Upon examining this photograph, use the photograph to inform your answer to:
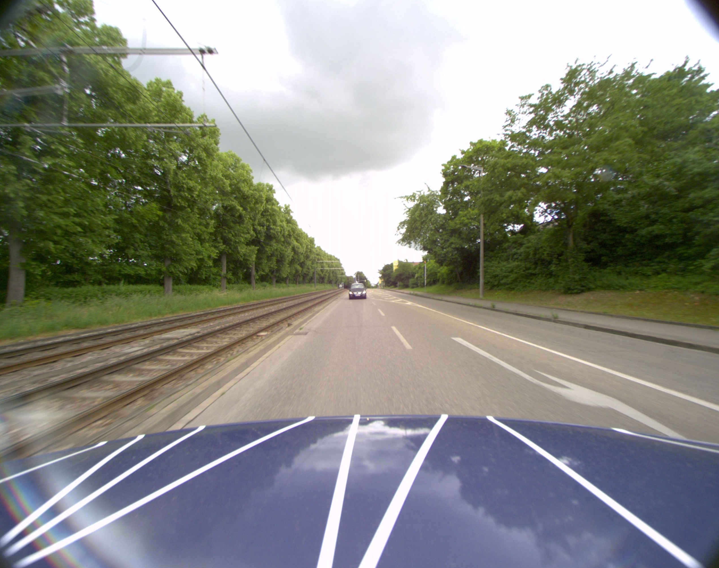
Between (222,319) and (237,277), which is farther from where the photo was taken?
(237,277)

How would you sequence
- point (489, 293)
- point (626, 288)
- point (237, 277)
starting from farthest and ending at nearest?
point (237, 277)
point (489, 293)
point (626, 288)

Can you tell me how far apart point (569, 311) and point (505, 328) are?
229 inches

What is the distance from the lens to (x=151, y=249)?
56.4 ft

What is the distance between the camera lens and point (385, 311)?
14522 millimetres

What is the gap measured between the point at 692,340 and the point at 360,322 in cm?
945

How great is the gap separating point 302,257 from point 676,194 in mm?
45831

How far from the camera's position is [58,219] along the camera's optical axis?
1110cm

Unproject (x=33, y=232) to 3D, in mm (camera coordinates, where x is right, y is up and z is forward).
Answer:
(-12455, 1952, 9784)

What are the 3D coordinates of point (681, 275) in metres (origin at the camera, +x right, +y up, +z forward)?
(13.42, 0.33, 10.89)

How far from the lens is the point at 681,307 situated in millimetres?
9559

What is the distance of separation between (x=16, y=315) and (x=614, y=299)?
23.8 m

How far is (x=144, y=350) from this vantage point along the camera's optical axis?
721 centimetres

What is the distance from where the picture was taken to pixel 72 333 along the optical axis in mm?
8803

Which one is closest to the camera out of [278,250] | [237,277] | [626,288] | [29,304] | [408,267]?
[29,304]

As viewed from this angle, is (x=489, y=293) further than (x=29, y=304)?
Yes

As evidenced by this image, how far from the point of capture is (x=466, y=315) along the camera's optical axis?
12.9 meters

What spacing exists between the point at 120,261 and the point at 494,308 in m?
24.1

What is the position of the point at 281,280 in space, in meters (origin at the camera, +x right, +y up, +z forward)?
(-15.44, 0.67, 50.97)

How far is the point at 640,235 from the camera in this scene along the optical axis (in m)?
11.9

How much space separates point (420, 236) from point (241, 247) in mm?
19250

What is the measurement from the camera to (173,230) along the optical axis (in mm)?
17945

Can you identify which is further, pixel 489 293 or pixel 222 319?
pixel 489 293
